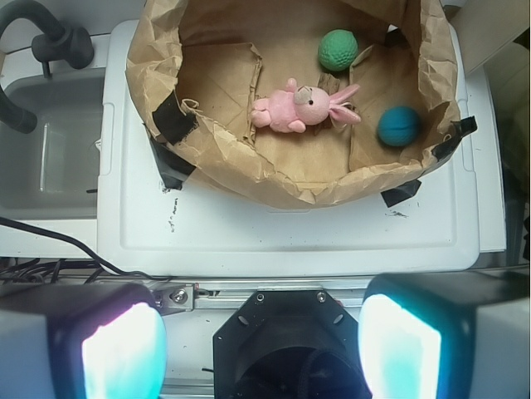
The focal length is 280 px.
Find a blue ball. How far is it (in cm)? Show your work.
Location: (399, 126)
Endpoints: (377, 126), (420, 126)
Apparent size = 420 - 377 = 43 px
Real size ~ 4.0 cm
Depth = focal length * real size / apparent size = 280 * 4.0 / 43 = 26.0 cm
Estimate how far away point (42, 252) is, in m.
0.292
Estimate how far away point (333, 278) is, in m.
0.280
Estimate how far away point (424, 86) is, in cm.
20.3
